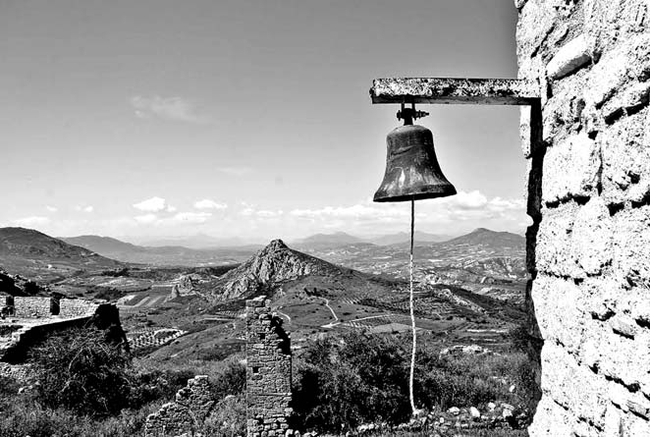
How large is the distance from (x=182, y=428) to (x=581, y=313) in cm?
1184

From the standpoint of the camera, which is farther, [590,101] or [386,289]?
[386,289]

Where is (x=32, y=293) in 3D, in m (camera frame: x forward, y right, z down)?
(34.69, -22.56, 5.76)

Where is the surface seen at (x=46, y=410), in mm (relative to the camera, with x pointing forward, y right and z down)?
(13094, -8115, 5610)

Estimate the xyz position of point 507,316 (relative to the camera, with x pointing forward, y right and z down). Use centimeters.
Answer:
(6022, 2442, 1316)

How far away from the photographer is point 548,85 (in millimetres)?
2814

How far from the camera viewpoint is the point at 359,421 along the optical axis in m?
11.9

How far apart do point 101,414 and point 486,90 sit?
15184 millimetres

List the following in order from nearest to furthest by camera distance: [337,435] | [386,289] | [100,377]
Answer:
[337,435] < [100,377] < [386,289]

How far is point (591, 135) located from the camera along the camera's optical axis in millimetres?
2316

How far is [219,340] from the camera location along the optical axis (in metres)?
37.5

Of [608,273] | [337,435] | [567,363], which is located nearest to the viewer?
[608,273]

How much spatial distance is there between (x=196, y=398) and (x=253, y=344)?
305 cm

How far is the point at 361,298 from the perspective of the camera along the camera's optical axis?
6009 cm

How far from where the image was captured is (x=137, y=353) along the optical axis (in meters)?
34.9

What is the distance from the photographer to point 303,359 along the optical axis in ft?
52.4

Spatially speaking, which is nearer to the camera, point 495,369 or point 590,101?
point 590,101

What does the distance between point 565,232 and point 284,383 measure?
9.70 m

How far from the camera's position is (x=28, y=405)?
13.8 m

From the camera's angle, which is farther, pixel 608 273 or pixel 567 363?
pixel 567 363

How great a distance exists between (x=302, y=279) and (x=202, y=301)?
17.8m

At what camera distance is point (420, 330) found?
42156 millimetres

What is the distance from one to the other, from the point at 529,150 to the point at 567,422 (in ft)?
5.69
